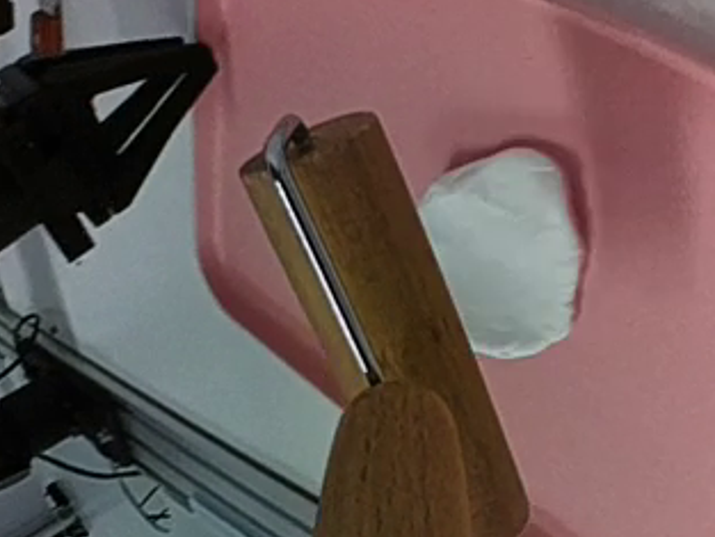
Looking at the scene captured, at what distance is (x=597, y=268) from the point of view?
0.254 meters

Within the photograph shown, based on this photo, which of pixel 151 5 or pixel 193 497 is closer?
pixel 151 5

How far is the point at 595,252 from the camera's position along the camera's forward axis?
25.3 cm

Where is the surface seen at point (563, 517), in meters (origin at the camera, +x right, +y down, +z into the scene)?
(0.086, 0.103, 0.310)

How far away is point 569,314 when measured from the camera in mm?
266

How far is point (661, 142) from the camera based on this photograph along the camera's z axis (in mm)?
220

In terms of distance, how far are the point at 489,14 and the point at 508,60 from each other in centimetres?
1.6

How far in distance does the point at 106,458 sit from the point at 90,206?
41.5 centimetres

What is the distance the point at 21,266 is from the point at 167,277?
0.293 metres

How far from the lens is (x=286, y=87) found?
33.2 centimetres

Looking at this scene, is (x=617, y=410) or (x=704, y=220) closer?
(x=704, y=220)

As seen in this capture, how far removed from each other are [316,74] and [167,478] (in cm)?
40.5

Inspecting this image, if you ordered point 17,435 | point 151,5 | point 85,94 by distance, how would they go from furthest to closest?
point 17,435, point 151,5, point 85,94

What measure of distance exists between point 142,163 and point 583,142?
0.189 m

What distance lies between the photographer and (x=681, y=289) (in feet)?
0.764

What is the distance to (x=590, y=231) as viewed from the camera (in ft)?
0.824

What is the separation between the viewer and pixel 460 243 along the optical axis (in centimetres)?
27.6

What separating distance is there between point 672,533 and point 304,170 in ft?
0.694

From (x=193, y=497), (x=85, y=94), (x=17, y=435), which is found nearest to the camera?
(x=85, y=94)

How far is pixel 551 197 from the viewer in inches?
9.86

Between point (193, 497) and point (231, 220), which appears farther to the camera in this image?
point (193, 497)

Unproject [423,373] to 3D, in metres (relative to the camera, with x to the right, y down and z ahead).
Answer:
(0.013, 0.021, 0.156)

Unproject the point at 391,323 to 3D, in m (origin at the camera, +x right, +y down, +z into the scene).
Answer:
(0.007, 0.011, 0.153)
